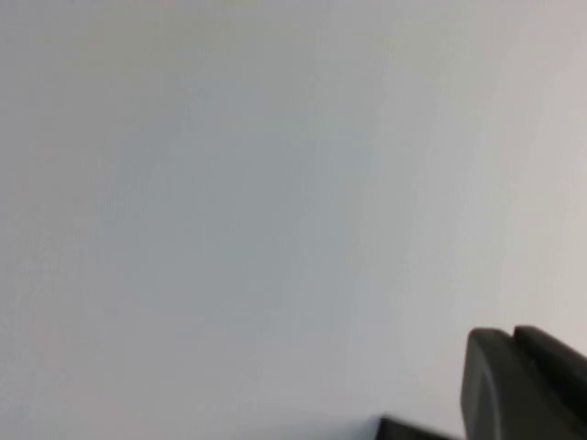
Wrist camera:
[request] How far away from the viewer does point (483, 407) sit? Use centimeters.
[reply] 10.0 cm
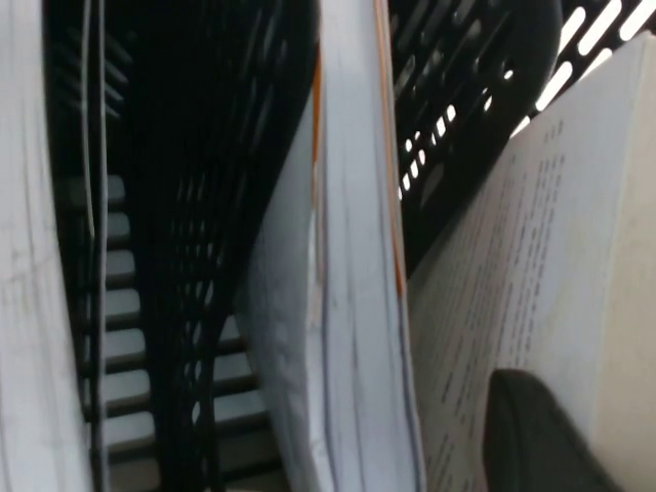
[request] How far away from the viewer does point (130, 332) sit? Use centimeters.
[reply] 37.1 cm
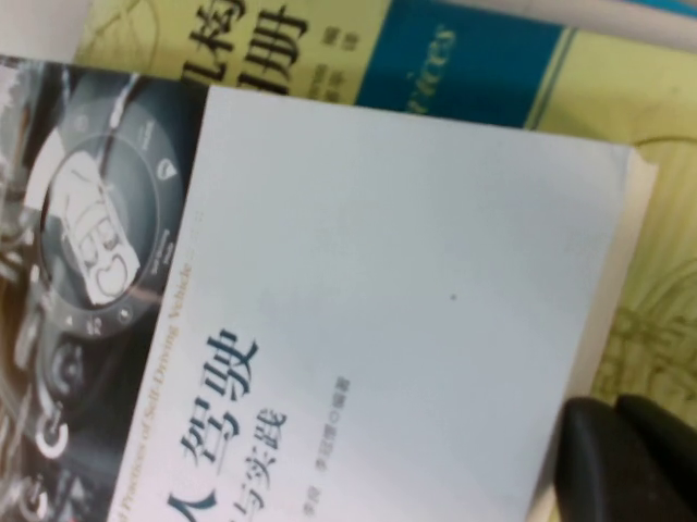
[request] How far away from the viewer does point (610, 387) sit? Use centimeters.
[reply] 12.8 cm
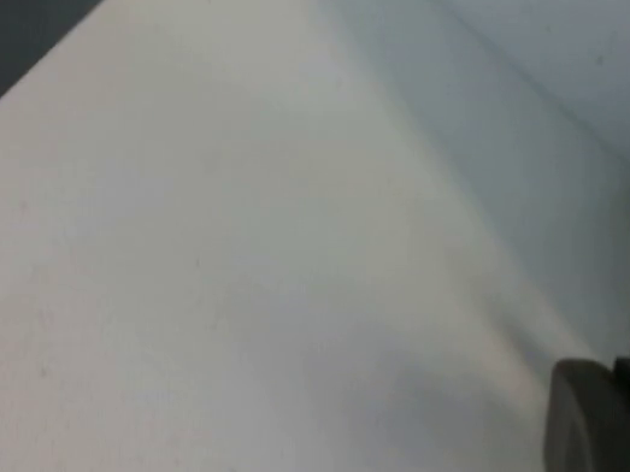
[request] How far away from the viewer does point (588, 446) sit? Use centimeters.
[reply] 8.9 cm
